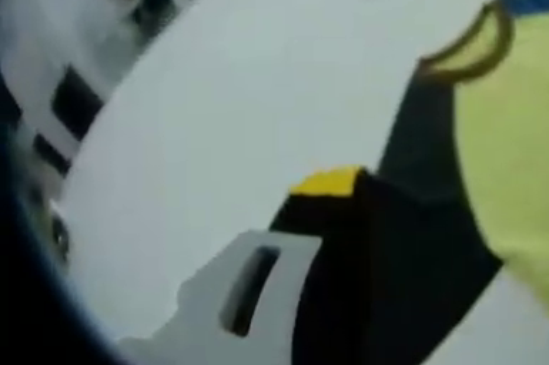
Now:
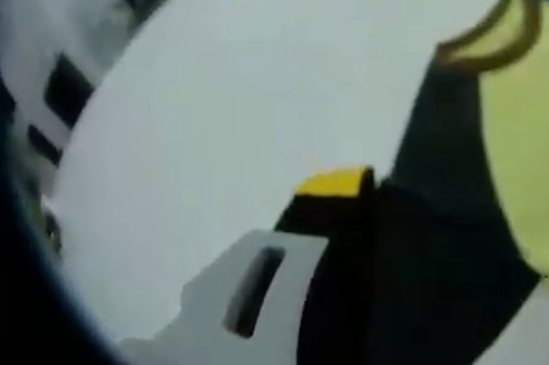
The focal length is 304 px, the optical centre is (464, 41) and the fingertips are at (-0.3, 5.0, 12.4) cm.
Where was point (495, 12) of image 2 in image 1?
[471, 29]
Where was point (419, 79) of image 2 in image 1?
[402, 90]
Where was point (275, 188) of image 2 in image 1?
[270, 192]
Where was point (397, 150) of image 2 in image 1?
[382, 152]
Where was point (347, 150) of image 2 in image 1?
[339, 153]
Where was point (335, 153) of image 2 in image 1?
[328, 155]
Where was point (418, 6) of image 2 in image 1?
[405, 25]
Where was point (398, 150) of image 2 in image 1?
[383, 152]
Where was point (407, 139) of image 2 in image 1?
[391, 143]
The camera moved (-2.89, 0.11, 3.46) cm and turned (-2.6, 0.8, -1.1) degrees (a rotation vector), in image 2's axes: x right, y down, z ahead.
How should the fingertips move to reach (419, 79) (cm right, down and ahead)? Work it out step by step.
In image 1: (402, 90)
Lens distortion: small
With the camera's turn undone = (402, 90) rotated by (2.6, -0.8, 1.1) degrees = (397, 75)
Shift in x = 397 - 419 = -22 px
Pixels from centre = 397 - 464 = -67 px
Depth = (focal length * move right - pixels from centre * move ahead) / shift = (304 * (-2.89) - (-67) * 3.46) / (-22) = (-878.56 - (-231.82)) / (-22) = -646.74 / (-22) = 29.4 cm
Right of the camera = (x - centre x) * depth / focal length = (419 - 464) * 29.4 / 304 = -4.4 cm
Down from the camera = (y - centre y) * depth / focal length = (79 - 41) * 29.4 / 304 = 3.7 cm
Offset = (right, down, depth) - fingertips = (-4.4, 3.7, 29.4) - (-0.3, 5.0, 12.4) = (-4.1, -1.3, 17.0) cm
If I closed now, would that point be between the fingertips? no
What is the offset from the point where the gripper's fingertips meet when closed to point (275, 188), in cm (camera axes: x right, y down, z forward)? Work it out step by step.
In image 1: (270, 192)
Lens distortion: too large to triangulate
Depth: about 22.1 cm
Right of the camera: about -17.8 cm
Down from the camera: about 14.0 cm
Offset = (right, down, depth) - fingertips = (-17.8, 14.0, 22.1) - (-0.3, 5.0, 12.4) = (-17.5, 9.0, 9.7) cm
If I closed now, would that point be between the fingertips? no
